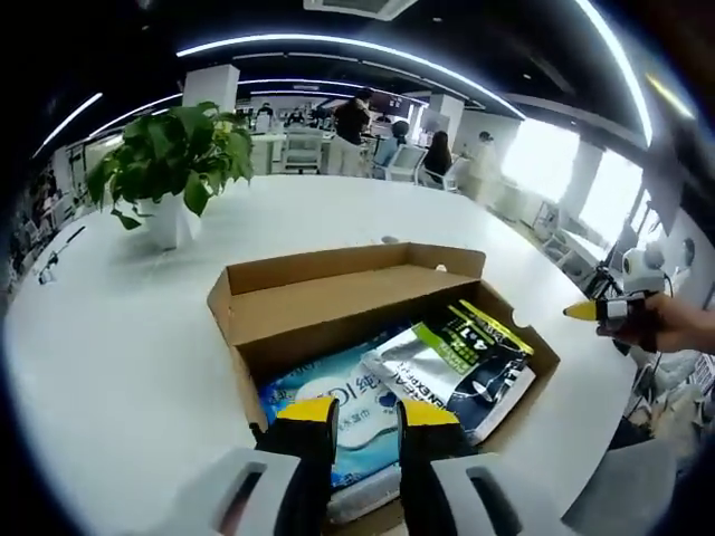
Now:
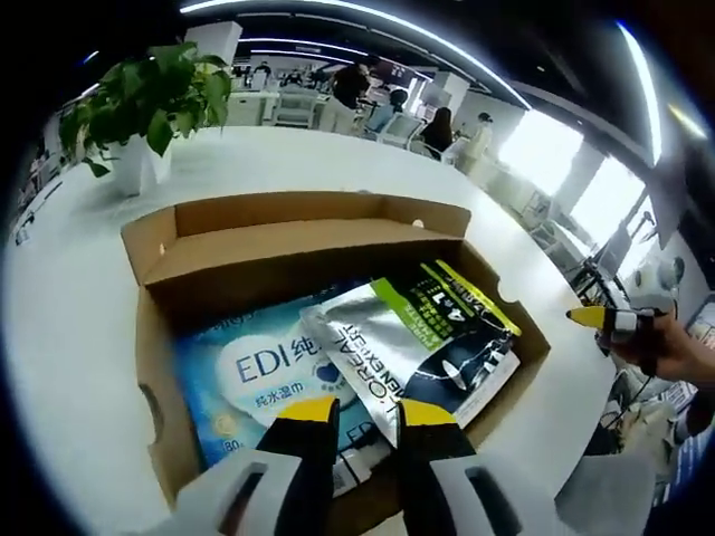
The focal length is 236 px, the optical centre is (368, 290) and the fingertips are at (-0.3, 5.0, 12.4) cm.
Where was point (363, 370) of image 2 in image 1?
[415, 395]
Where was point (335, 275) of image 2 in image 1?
[384, 324]
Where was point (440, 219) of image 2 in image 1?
[460, 263]
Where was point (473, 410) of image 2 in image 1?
[498, 417]
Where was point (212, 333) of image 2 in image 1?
[289, 378]
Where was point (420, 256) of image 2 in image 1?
[447, 299]
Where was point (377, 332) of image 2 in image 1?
[421, 366]
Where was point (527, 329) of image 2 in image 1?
[539, 348]
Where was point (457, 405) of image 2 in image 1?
[484, 416]
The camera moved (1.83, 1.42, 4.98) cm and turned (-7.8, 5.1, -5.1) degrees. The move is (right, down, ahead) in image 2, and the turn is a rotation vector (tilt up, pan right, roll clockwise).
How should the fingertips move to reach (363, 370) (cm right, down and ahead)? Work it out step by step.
Same point in image 1: (415, 395)
Lens distortion: too large to triangulate
Depth ≈ 13.8 cm
Right of the camera ≈ -0.3 cm
Down from the camera ≈ 4.9 cm
Offset = (right, down, depth) - fingertips = (-0.3, 4.9, 13.8) - (-0.3, 5.0, 12.4) = (0.0, -0.1, 1.4) cm
If I closed now, would that point be between the fingertips? maybe
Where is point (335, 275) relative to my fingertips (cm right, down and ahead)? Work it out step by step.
Same point in image 1: (384, 324)
Lens distortion: small
With the camera's turn undone = (384, 324) rotated by (7.8, -5.1, 5.1) degrees = (361, 292)
Disparity in x = 361 - 335 = 26 px
Pixels from centre = 361 - 368 = -7 px
Depth = (focal length * move right - pixels from centre * move ahead) / disparity = (236 * 1.83 - (-7) * 4.98) / 26 = (431.88 - (-34.86)) / 26 = 466.74 / 26 = 18.0 cm
Right of the camera = (x - centre x) * depth / focal length = (335 - 368) * 18.0 / 236 = -2.5 cm
Down from the camera = (y - centre y) * depth / focal length = (275 - 290) * 18.0 / 236 = -1.1 cm
Offset = (right, down, depth) - fingertips = (-2.5, -1.1, 18.0) - (-0.3, 5.0, 12.4) = (-2.2, -6.1, 5.6) cm
If I closed now, would that point be between the fingertips? no
